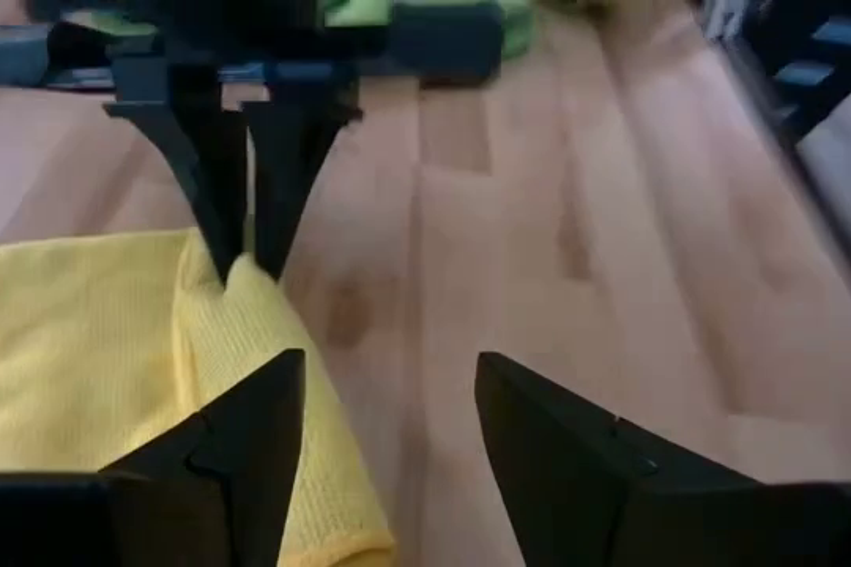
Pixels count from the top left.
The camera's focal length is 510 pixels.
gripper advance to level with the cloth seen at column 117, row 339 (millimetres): 75
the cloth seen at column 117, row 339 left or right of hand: left
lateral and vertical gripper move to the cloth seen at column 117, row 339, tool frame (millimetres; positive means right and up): [-99, -27]
